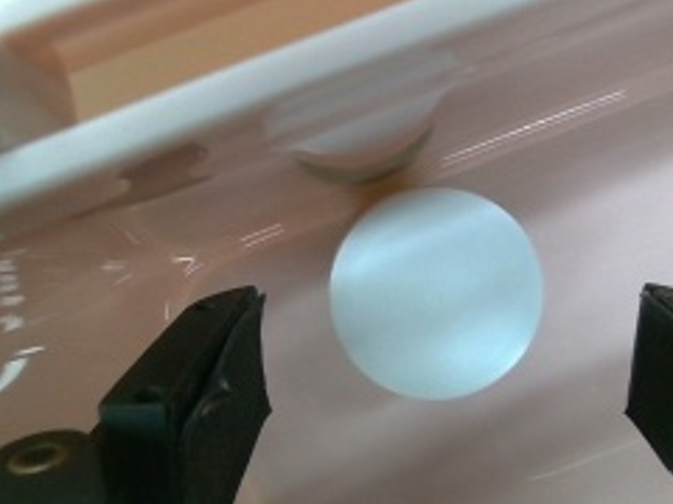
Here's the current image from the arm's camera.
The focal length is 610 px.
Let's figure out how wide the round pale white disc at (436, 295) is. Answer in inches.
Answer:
1.5 inches
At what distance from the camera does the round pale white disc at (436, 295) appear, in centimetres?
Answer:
11.2 centimetres
